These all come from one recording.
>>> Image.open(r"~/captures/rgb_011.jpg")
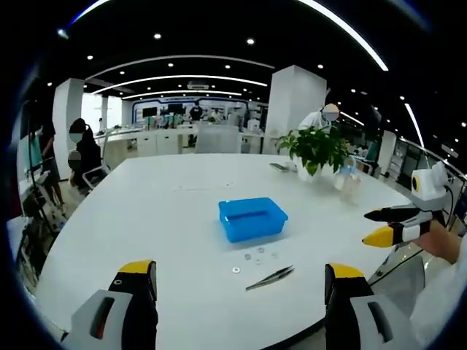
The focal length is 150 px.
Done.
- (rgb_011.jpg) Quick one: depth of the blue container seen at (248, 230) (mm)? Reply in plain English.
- The camera depth at the blue container seen at (248, 230) is 372 mm.
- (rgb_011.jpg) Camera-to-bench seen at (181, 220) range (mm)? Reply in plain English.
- The camera is separated from the bench seen at (181, 220) by 430 mm.
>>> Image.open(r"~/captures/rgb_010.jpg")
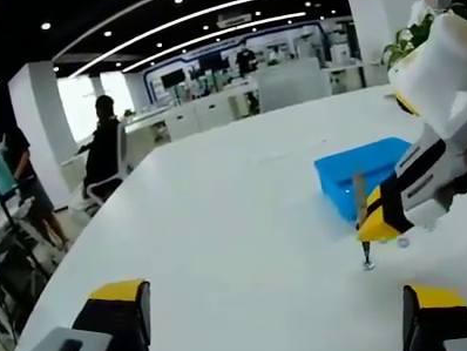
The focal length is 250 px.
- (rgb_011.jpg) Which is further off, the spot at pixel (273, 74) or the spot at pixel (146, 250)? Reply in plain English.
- Seen from the camera, of the spot at pixel (273, 74) and the spot at pixel (146, 250) the further one is the spot at pixel (273, 74).
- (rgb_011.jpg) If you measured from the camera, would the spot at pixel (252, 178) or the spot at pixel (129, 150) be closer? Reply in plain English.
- Between the spot at pixel (129, 150) and the spot at pixel (252, 178), the nearer to the camera turns out to be the spot at pixel (252, 178).
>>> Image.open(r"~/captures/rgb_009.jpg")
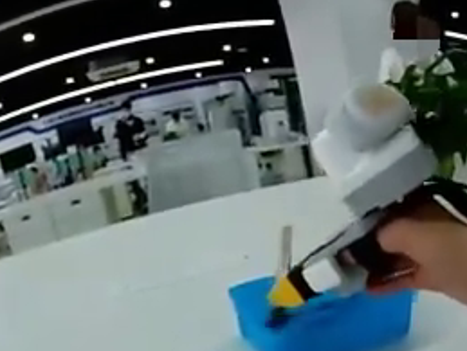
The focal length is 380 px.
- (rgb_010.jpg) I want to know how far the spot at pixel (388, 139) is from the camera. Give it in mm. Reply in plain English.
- The spot at pixel (388, 139) sits 378 mm from the camera.
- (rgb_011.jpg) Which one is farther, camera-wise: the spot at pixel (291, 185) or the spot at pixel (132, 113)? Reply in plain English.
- Between the spot at pixel (291, 185) and the spot at pixel (132, 113), the more distant from the lens is the spot at pixel (132, 113).
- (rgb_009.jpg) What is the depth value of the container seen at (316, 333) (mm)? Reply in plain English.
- The camera depth at the container seen at (316, 333) is 302 mm.
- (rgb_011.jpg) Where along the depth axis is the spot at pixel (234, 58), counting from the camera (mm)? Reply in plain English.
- The camera sees the spot at pixel (234, 58) at a depth of 2707 mm.
